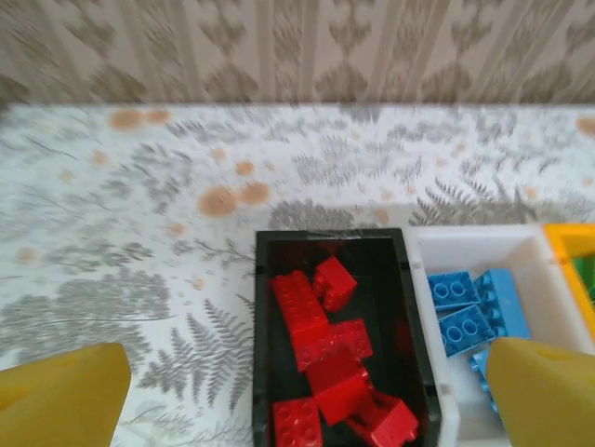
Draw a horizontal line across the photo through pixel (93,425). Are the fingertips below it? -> no
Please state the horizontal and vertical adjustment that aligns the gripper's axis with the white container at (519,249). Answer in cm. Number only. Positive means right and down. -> (18.5, 8.2)
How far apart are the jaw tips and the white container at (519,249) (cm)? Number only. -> 28.5
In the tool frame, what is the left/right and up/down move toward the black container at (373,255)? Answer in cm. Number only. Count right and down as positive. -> (6.1, 9.2)
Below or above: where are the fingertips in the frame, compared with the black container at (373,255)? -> below
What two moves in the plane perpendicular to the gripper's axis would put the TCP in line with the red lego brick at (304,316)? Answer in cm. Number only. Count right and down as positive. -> (0.1, 12.4)
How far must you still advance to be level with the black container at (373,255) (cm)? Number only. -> 20.5
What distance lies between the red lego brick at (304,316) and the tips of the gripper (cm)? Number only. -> 20.4
